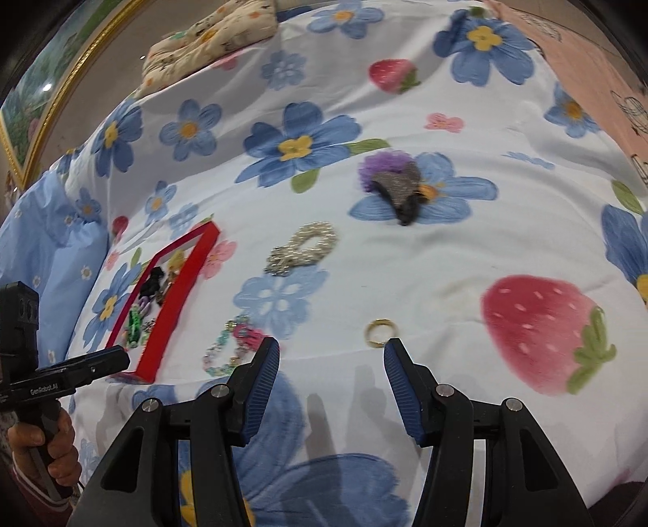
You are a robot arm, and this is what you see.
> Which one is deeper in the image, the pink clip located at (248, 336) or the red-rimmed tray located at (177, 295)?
The red-rimmed tray
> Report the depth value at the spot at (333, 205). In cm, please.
32.1 centimetres
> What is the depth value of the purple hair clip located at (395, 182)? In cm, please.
25.8 centimetres
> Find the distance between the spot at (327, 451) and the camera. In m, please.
0.127 metres
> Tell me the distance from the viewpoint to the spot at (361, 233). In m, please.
0.259 metres
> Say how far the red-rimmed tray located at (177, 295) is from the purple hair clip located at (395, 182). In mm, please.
314 millimetres
